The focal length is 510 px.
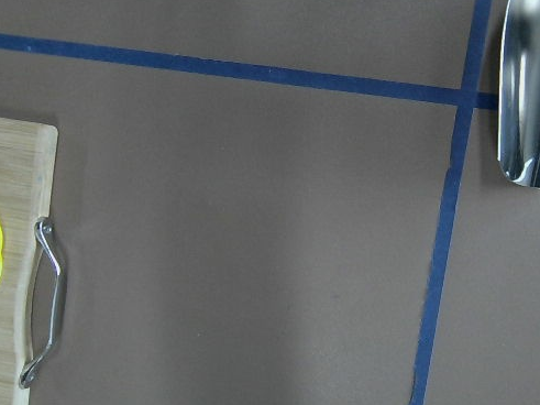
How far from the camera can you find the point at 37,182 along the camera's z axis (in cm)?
33.9

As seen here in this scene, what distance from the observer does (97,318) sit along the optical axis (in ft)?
1.171

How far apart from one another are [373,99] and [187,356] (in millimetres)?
213

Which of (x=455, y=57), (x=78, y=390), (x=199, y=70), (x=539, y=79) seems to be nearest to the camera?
(x=539, y=79)

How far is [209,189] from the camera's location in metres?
0.341

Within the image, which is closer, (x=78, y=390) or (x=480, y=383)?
(x=480, y=383)

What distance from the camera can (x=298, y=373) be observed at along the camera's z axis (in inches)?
13.48

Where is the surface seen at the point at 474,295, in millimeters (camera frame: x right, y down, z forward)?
(133, 61, 324)

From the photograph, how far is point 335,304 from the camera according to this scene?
336 millimetres

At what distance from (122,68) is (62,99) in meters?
0.046

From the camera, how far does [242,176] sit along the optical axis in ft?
1.108

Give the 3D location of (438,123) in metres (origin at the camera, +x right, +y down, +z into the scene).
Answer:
(0.107, -0.050, 0.319)

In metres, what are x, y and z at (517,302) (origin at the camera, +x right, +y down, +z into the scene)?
(0.160, 0.065, 0.321)

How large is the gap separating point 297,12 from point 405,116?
0.095 meters

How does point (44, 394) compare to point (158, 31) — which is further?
point (44, 394)

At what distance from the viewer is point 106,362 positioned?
1.176 feet

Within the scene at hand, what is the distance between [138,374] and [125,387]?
13mm

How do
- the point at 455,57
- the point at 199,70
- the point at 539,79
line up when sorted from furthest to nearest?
1. the point at 199,70
2. the point at 455,57
3. the point at 539,79

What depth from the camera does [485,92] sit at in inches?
12.36

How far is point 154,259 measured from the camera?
34.9 centimetres

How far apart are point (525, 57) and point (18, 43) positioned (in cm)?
32.3

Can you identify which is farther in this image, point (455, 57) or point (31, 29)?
point (31, 29)

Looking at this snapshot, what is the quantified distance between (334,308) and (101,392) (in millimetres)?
174
